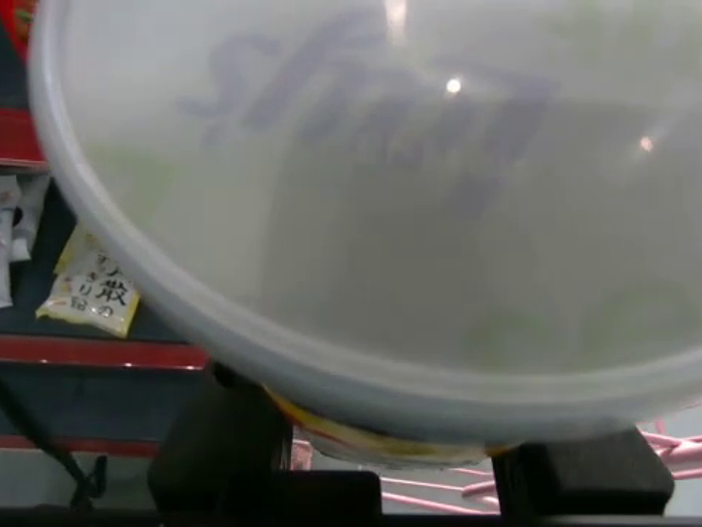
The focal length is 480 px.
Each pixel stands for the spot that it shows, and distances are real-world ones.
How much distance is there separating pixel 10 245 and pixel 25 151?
454 mm

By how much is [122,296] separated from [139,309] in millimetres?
31

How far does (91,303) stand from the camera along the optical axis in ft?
2.22

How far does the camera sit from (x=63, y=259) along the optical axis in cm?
71.2

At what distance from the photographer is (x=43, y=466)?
1037mm

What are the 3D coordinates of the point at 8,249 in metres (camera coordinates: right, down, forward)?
(-0.509, -0.021, 0.692)

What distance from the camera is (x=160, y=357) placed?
69.0 cm

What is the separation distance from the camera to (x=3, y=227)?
697 millimetres

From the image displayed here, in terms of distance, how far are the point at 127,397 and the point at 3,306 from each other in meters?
0.42

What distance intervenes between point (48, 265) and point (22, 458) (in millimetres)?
602

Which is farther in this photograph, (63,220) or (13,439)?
(13,439)

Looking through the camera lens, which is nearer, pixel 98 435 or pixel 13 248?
pixel 13 248

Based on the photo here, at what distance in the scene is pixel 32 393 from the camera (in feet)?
3.29

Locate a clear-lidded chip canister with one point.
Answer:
(432, 205)

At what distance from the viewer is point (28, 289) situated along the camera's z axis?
696 mm

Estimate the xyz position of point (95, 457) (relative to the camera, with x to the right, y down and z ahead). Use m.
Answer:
(-0.570, 0.433, 1.047)

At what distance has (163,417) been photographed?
1.00 metres
